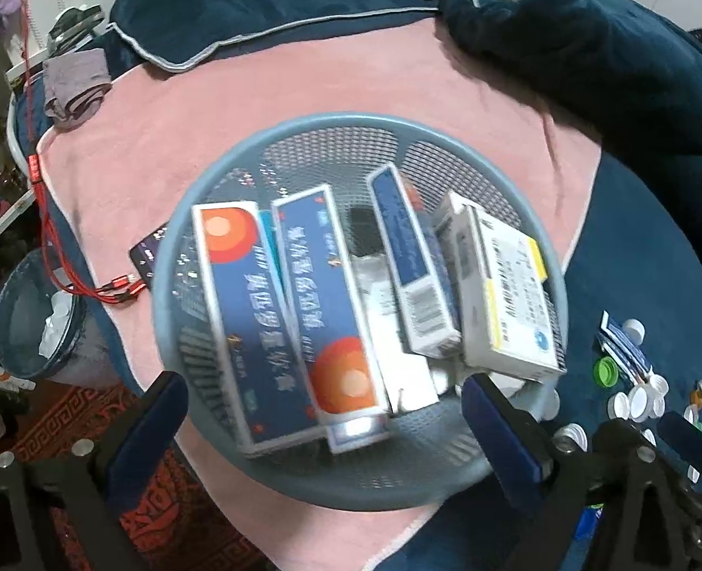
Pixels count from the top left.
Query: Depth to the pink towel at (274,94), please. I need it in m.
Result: 0.312 m
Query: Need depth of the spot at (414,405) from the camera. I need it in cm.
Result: 16.5 cm
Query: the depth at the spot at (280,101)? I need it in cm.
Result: 31.0 cm
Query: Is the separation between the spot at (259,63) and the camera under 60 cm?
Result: yep
